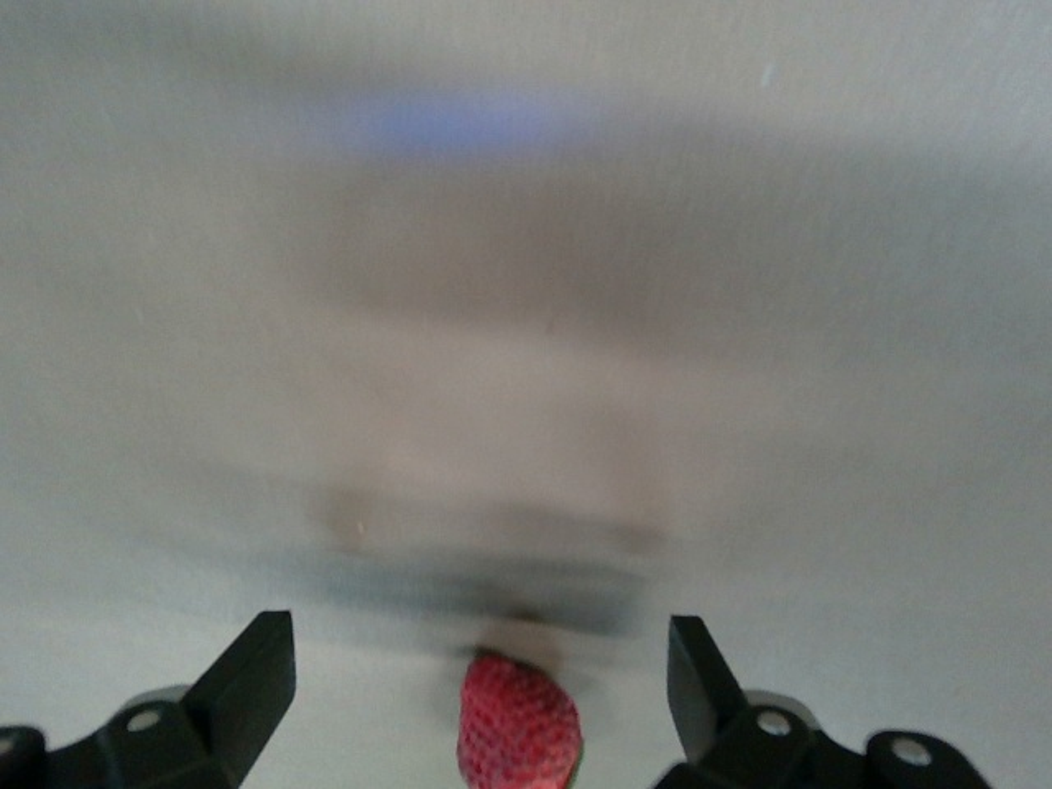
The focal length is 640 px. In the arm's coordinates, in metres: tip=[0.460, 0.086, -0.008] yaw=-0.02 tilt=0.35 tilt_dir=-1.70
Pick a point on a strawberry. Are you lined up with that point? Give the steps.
Strawberry: pixel (520, 724)
Spot straight below the gripper: (488, 628)
Offset right in the image ≈ 0.009 m
Offset up in the image ≈ -0.008 m
Image right, in the arm's axes = (cos(yaw), sin(yaw)) = (cos(-0.02), sin(-0.02)) = (1.000, -0.020)
Image up, in the arm's axes = (-sin(yaw), cos(yaw)) = (0.020, 1.000)
Move = offset right × image right + offset up × image up = 0.009 × (1.000, -0.020) + (-0.008) × (0.020, 1.000) = (0.009, -0.008) m
New position = tip + move = (0.460, 0.086) + (0.009, -0.008) = (0.469, 0.078) m
Length of the move = √(0.009² + (-0.008)²) = 0.012 m
Lined up (within 0.02 m)? 0.012 < 0.02, so yes
